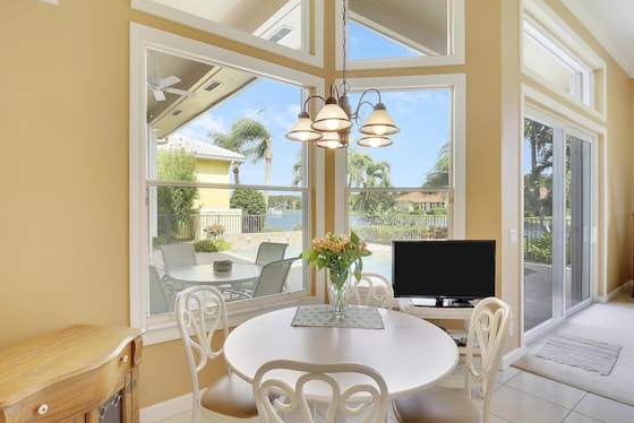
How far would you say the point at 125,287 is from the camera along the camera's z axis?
6.87ft

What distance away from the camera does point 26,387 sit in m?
1.25

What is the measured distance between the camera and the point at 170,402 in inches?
89.0

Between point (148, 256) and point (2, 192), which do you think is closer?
point (2, 192)

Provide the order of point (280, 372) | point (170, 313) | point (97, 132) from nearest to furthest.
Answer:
point (280, 372) → point (97, 132) → point (170, 313)

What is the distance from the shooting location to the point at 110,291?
205 cm

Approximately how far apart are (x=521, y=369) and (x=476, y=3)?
3093 mm

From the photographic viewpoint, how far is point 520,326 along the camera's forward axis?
3191mm

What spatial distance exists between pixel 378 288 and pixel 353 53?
2006 millimetres

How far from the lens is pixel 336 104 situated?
5.72 feet

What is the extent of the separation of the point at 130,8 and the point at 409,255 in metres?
2.50

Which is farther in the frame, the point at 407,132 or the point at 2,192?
the point at 407,132

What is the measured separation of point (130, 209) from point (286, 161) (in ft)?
4.17

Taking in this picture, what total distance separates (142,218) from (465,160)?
8.21 ft

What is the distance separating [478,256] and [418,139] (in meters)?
1.08

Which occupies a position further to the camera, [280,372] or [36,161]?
[36,161]

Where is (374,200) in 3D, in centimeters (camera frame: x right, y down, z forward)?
(49, -9, 302)

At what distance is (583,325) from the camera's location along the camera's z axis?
4160 millimetres

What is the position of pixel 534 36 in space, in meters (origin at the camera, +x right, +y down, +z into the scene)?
(2.32, -1.87, 3.74)

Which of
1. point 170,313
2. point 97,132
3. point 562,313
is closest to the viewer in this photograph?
point 97,132

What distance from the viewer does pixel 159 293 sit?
2.32m

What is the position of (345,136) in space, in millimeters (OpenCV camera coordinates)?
(164, -430, 1983)

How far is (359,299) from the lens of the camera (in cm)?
277
